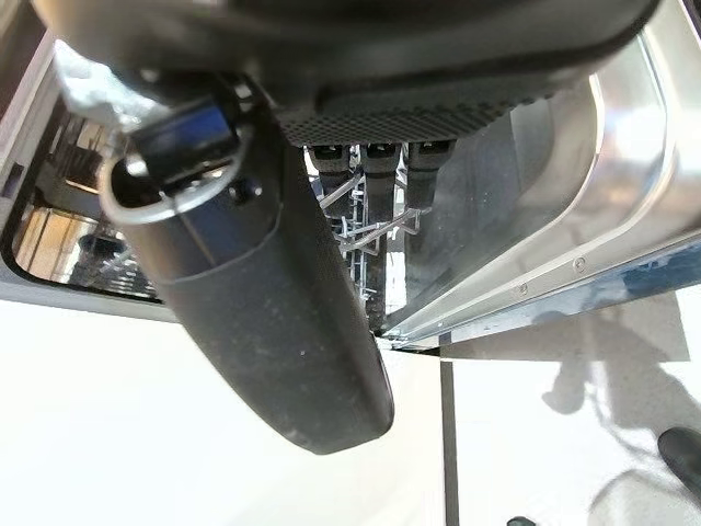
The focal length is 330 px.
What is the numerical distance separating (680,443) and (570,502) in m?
0.21

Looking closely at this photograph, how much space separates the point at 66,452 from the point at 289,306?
302 millimetres

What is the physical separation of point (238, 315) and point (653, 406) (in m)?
0.79

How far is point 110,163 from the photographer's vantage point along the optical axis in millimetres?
55

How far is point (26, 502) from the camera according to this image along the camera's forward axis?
0.735 ft

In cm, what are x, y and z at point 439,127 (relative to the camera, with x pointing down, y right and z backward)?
(-3.4, 2.1, -7.7)

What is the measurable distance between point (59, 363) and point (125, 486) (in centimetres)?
11.3

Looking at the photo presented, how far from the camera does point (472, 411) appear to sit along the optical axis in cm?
76.6

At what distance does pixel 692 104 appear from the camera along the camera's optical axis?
127 mm

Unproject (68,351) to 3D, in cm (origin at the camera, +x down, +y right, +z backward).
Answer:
(6.1, -22.2, -26.2)

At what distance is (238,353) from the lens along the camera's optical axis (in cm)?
6.6

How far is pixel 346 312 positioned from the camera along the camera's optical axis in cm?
7.2

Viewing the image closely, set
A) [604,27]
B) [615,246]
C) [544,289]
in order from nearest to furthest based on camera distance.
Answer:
[604,27]
[615,246]
[544,289]

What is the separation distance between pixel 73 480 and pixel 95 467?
0.01 m

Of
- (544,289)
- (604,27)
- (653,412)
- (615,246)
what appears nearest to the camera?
(604,27)

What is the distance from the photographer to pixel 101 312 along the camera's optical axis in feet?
0.93

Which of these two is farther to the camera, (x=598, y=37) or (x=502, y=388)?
(x=502, y=388)

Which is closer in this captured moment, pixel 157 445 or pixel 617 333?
pixel 157 445

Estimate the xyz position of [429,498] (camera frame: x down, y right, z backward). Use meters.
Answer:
(0.388, 0.138, -0.578)

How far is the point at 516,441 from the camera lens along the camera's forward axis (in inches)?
27.45

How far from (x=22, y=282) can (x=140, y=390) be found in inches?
4.84

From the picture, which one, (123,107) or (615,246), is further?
(615,246)

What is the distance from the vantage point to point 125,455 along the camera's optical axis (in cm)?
27.4
